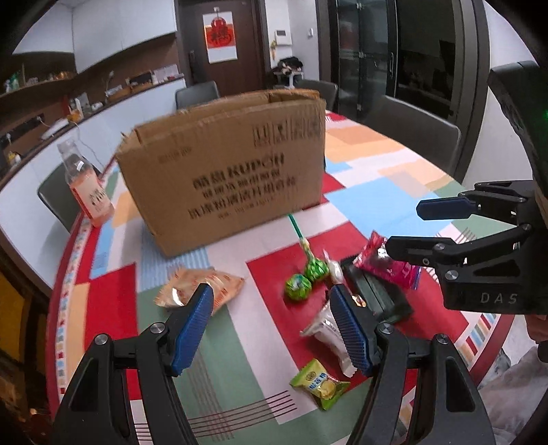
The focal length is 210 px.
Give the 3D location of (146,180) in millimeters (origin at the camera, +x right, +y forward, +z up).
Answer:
(-120, 172, 50)

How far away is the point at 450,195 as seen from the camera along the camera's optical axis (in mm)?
309

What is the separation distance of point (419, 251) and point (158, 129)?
1.127 ft

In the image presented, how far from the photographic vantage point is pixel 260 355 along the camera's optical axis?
0.17 metres

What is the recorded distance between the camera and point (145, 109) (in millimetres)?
1433

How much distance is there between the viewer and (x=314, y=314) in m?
0.19

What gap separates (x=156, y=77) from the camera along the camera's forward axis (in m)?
1.42

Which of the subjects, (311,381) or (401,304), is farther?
(401,304)

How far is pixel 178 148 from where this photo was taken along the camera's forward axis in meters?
0.17

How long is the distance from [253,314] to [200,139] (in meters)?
0.17

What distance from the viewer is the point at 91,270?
242 millimetres

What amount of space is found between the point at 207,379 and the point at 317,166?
0.27 metres

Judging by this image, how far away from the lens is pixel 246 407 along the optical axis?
0.433 ft

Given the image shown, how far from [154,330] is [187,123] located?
29.9 centimetres

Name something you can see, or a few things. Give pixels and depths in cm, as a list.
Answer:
- red-pink packet (387, 265): 18.7 cm
- dark green packet (377, 294): 18.8 cm
- yellow-green candy (320, 378): 13.6 cm
- white packet (329, 332): 14.9 cm
- orange packet (189, 283): 18.5 cm
- open cardboard box (226, 171): 20.7 cm

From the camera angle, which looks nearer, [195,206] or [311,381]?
[311,381]

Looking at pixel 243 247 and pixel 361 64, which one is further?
pixel 361 64

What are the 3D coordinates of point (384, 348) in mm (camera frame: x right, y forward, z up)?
(43, 63, -45)
